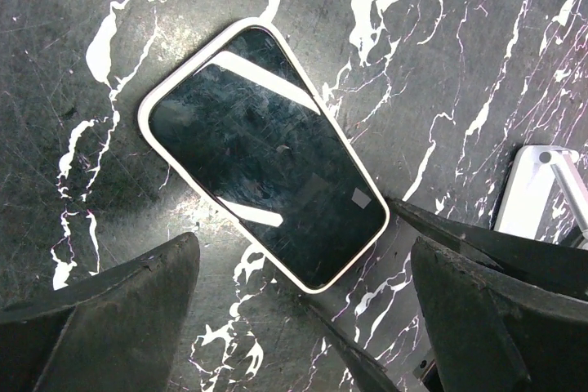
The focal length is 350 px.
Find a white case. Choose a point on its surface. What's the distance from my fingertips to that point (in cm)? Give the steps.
Where the fingertips would meet: at (303, 241), depth ≈ 14.9 cm
White case: at (264, 155), depth ≈ 18.1 cm
Ahead = object depth - fingertip depth = 18.1 - 14.9 = 3.2 cm
Right of the fingertips ≈ -2.1 cm
Down from the fingertips ≈ -4.0 cm
Distance = sqrt(ahead^2 + right^2 + down^2) = sqrt(3.2^2 + (-2.1)^2 + (-4.0)^2) = 5.5 cm
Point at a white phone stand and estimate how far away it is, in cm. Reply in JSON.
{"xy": [541, 188], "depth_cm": 32.4}
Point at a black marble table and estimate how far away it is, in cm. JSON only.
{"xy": [43, 98], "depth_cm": 13.4}
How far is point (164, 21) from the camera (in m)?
0.14
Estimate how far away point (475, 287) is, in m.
0.09
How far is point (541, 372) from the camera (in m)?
0.07
